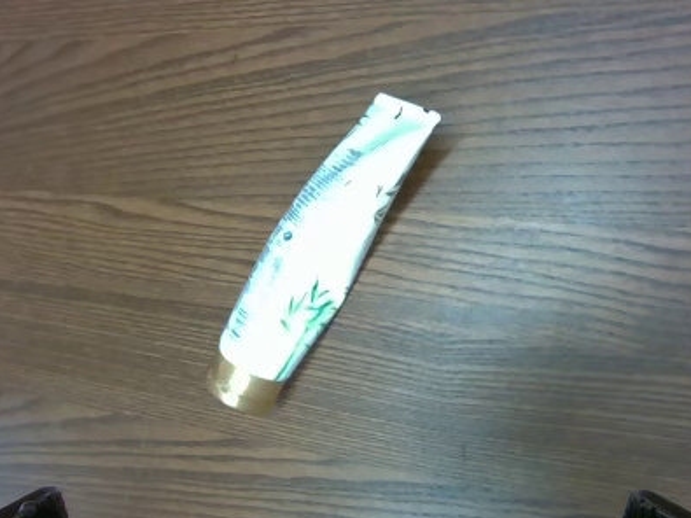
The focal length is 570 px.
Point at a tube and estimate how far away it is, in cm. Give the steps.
Position in the image: (305, 270)
Opposite edges: (234, 406), (396, 98)
Apparent size = √((396 − 234)² + (406 − 98)²) = 348 px
Actual size ≈ 20.9 cm
Distance from the camera = focal length × actual size ÷ apparent size = 570 × 20.9 ÷ 348 = 34.2 cm
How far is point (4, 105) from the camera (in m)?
0.46
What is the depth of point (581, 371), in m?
0.33
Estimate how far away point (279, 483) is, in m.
0.39
